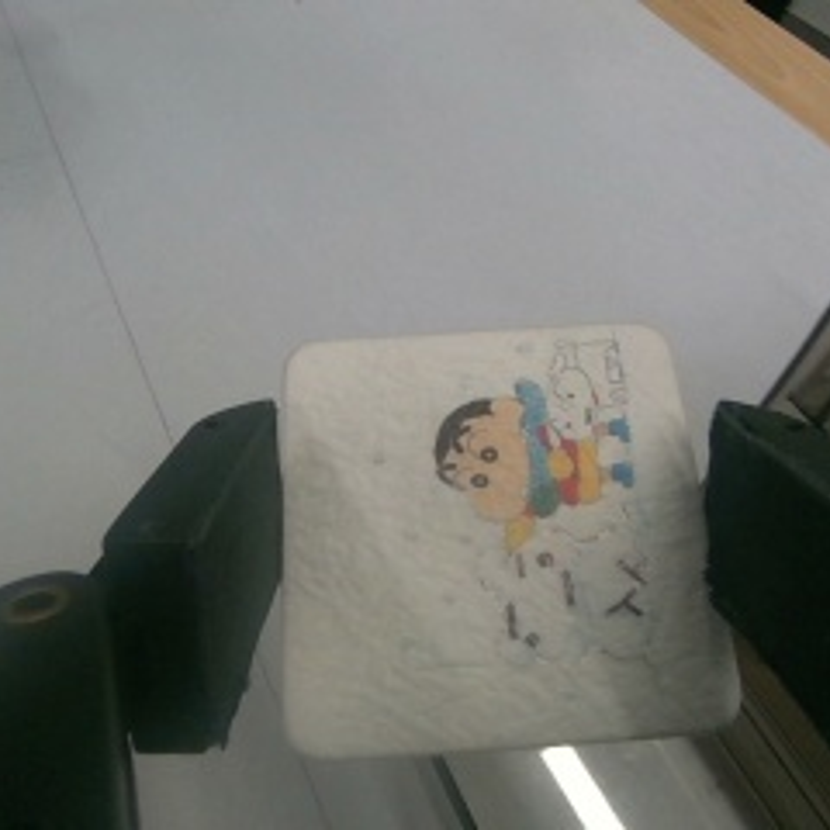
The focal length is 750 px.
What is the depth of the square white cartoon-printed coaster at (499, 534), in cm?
8.8
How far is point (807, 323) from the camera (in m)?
0.263
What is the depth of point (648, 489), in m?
0.089
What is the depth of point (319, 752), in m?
0.081
